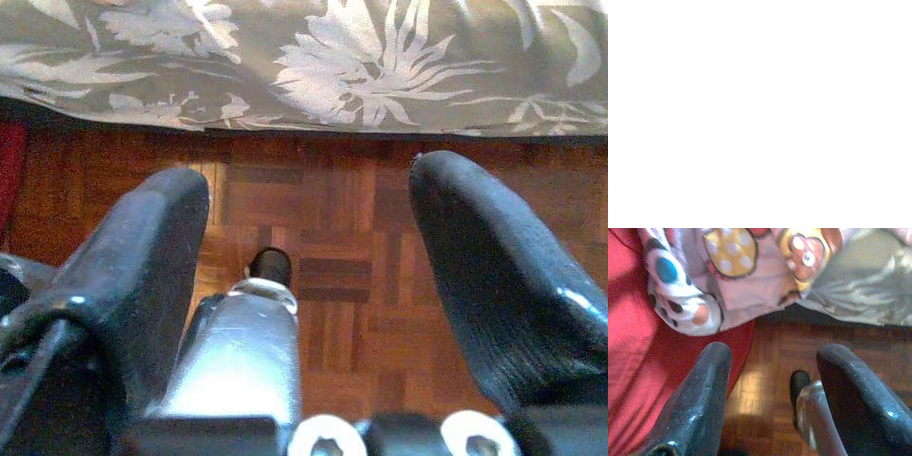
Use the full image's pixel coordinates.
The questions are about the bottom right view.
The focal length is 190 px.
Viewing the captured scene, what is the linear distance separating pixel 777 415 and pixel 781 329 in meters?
0.291

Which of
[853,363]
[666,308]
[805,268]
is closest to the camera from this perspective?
[853,363]

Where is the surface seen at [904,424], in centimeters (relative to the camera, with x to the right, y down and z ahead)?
(4.1, 2.3, 5.2)

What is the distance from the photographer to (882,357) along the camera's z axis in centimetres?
62.5

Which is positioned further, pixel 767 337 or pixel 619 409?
pixel 767 337

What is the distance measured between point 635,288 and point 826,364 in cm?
23.6

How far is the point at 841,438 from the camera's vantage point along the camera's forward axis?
7.9cm

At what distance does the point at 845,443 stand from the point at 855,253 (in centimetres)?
26.4

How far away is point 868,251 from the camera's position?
257mm

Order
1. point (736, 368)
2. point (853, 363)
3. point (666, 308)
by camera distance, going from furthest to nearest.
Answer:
point (736, 368) → point (666, 308) → point (853, 363)

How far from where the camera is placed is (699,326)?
0.911 feet

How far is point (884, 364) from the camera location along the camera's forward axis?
2.044ft

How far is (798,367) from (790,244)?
49.3 centimetres

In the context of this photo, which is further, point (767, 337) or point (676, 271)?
point (767, 337)

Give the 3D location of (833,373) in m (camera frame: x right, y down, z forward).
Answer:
(0.033, 0.015, 0.085)

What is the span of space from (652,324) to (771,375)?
46.0 centimetres

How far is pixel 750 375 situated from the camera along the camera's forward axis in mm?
660

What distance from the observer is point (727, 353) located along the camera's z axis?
0.094 meters

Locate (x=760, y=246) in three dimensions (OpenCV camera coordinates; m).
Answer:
(0.001, -0.111, 0.222)

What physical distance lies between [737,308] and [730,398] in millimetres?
453

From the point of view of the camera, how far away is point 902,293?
320 mm

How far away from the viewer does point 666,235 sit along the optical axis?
0.708 ft

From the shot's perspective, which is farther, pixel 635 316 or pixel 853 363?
pixel 635 316
